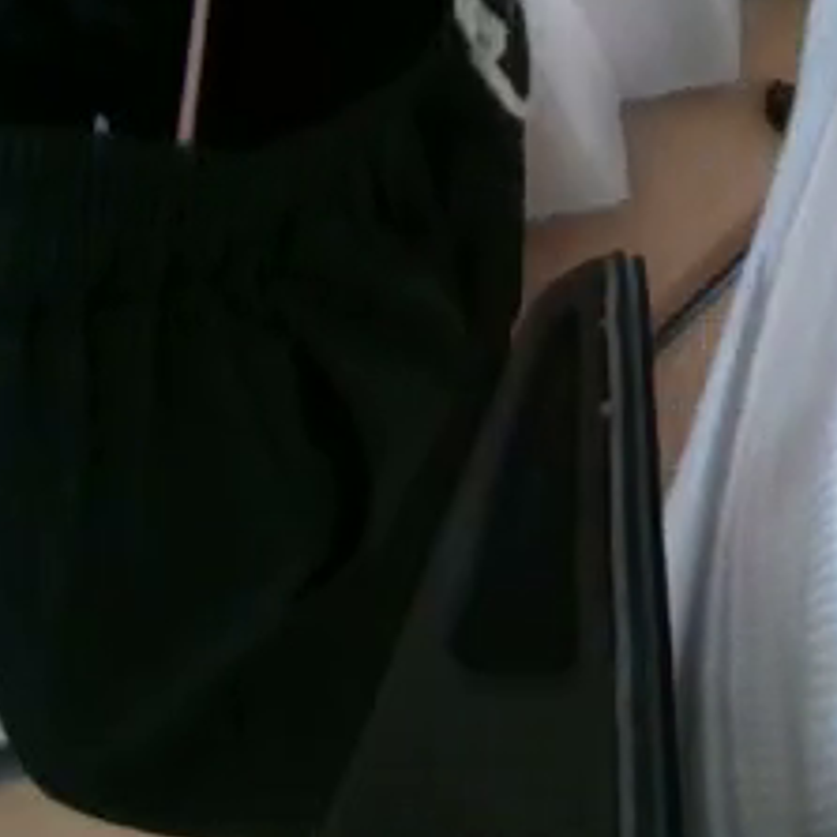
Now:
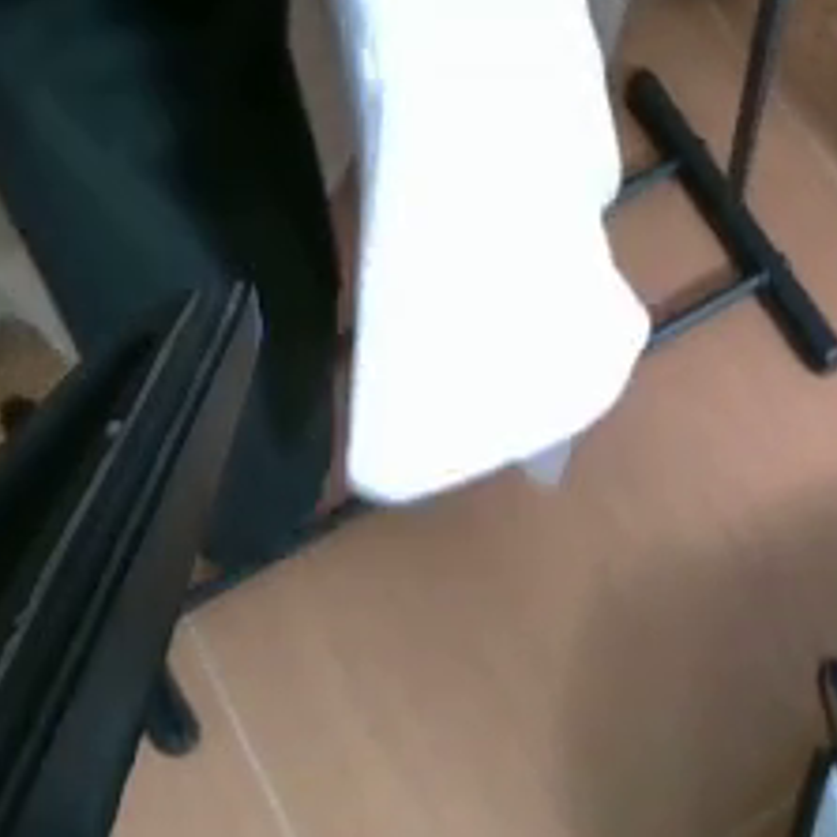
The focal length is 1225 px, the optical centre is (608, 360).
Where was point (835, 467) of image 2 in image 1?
out of view
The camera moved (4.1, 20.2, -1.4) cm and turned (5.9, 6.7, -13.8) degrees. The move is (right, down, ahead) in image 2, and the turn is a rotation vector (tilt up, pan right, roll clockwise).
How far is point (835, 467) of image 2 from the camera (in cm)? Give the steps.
Match in image 1: out of view, so can't triangulate
Depth ≈ 128.3 cm
